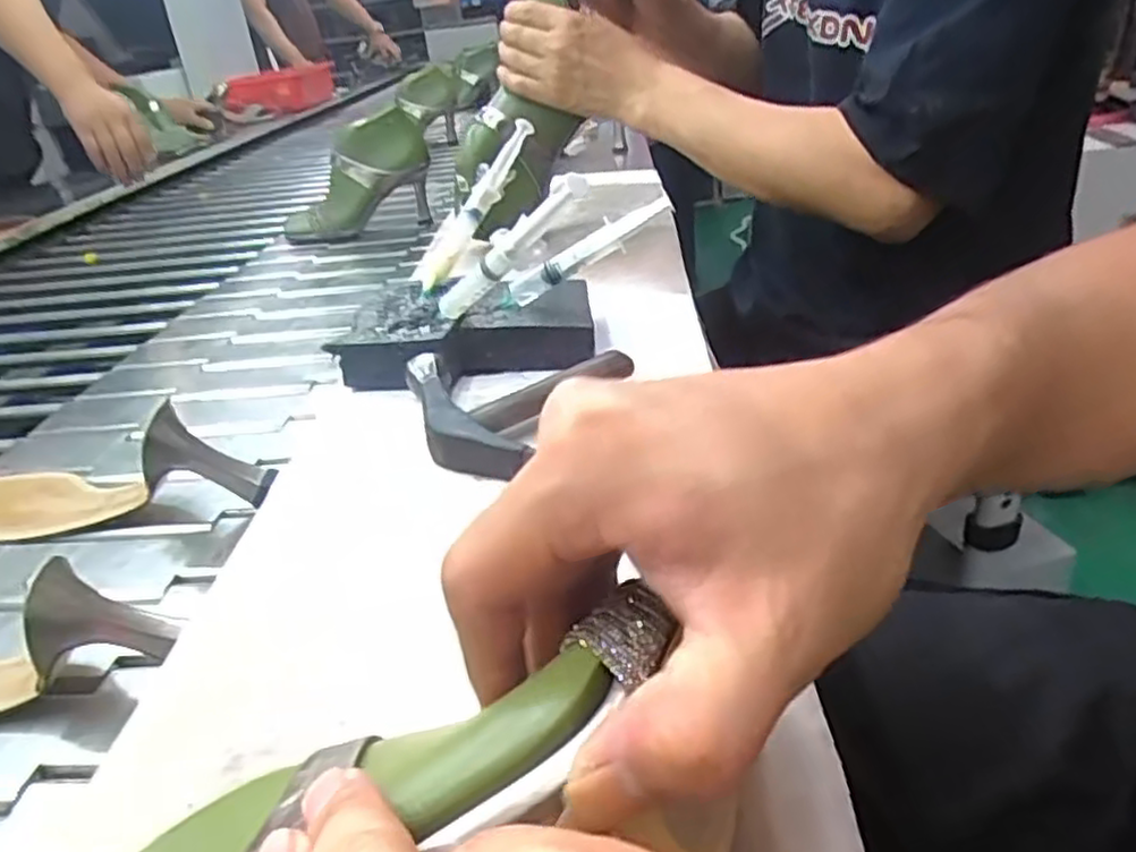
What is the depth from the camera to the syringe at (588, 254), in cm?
52.6
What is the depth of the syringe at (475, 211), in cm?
60.8
